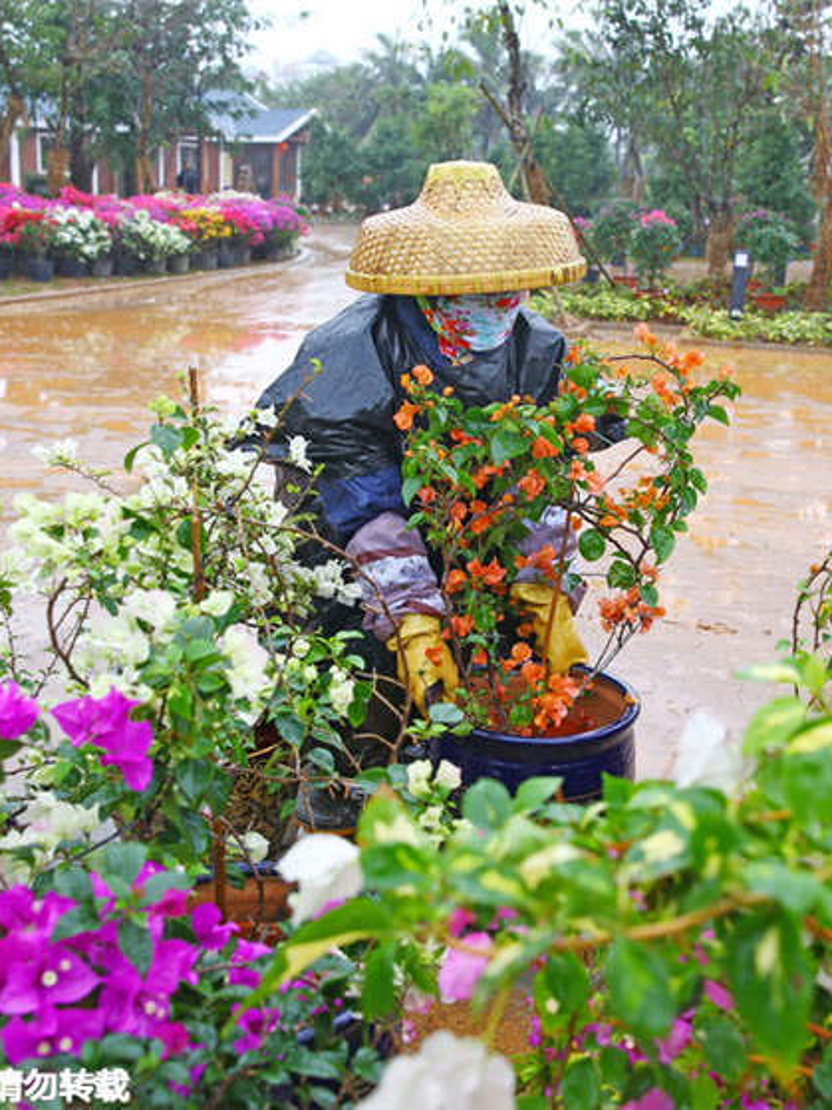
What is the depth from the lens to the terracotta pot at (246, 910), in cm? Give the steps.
Edges: (188, 906), (289, 906)
True span parallel to the image plane: about 17.4 cm
Span in pixels = 289 - 188 = 101 px
Focal length: about 1110 px
Distance from the camera = focal length * true span / span in pixels = 1110 * 17.4 / 101 = 191.2 cm
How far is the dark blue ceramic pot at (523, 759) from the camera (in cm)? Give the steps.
Edges: (463, 787), (639, 705)
True span parallel to the image plane: about 37.1 cm
Span in pixels = sqrt((639 - 463)^2 + (787 - 705)^2) = 194 px
Distance from the camera = focal length * true span / span in pixels = 1110 * 37.1 / 194 = 212.3 cm
